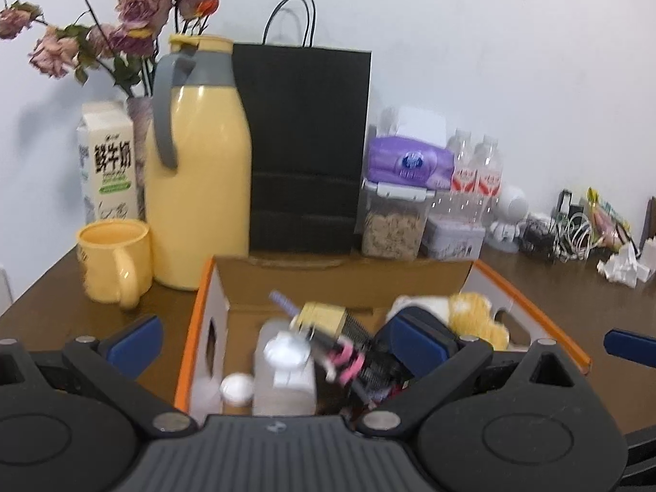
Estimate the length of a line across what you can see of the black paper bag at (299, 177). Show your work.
True span ≈ 32.5 cm
Endpoints: (298, 253), (301, 46)
Span in pixels = √((301 - 298)² + (253 - 46)²) = 207 px
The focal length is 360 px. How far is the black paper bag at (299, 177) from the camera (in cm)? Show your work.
Distance from the camera = focal length × true span / span in pixels = 360 × 32.5 / 207 = 56.5 cm
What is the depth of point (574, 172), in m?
0.646
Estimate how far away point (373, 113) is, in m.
0.615
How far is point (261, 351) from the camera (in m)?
0.250
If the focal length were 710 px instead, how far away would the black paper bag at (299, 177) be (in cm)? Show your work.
Distance from the camera = focal length × true span / span in pixels = 710 × 32.5 / 207 = 111.5 cm
